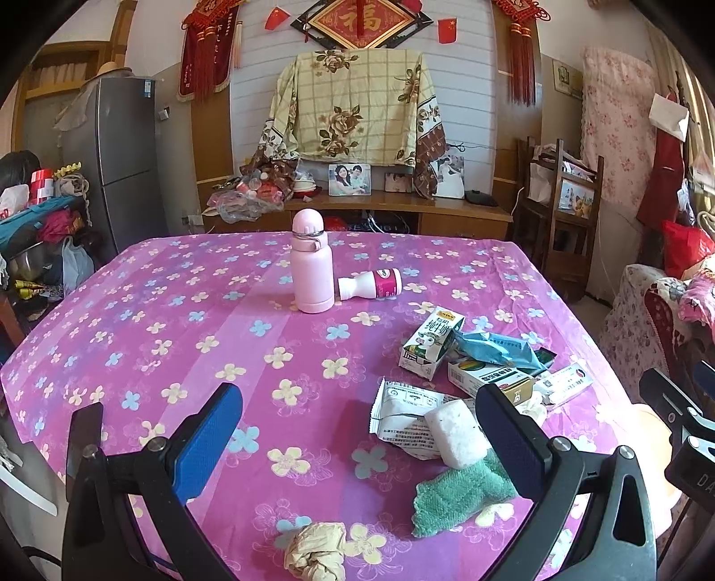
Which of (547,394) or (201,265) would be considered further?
(201,265)

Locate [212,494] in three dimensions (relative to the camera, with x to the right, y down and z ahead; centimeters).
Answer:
(-14.2, 18.5, 19.6)

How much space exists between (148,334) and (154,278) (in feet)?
0.919

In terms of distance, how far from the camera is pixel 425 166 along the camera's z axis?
129.6 centimetres

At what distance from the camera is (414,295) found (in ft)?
1.666

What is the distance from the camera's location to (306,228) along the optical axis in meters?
0.387

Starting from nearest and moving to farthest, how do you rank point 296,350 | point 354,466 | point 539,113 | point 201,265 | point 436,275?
point 354,466
point 296,350
point 436,275
point 201,265
point 539,113

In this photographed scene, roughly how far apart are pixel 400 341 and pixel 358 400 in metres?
0.122

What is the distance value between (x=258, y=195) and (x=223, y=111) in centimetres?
78.7

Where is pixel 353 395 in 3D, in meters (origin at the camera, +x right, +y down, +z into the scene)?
(-0.004, 0.105, 0.315)

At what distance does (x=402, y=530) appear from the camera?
17.8 cm

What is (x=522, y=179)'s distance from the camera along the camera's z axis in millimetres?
1393

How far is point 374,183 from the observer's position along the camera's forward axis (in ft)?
5.282

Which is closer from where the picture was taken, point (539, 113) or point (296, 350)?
point (296, 350)

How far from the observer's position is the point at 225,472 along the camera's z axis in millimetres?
219

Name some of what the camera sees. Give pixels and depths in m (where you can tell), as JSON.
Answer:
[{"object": "pink flowered tablecloth", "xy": [179, 313], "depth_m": 0.458}, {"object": "white block", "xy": [456, 434], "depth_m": 0.196}, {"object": "white printed wrapper", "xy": [407, 416], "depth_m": 0.240}, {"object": "paper ball", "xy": [315, 552]}, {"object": "blue wrapper", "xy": [496, 349], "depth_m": 0.277}, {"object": "small yogurt bottle", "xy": [371, 284], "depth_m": 0.470}]

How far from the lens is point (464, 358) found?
1.056 ft

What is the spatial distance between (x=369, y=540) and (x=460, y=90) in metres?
1.961
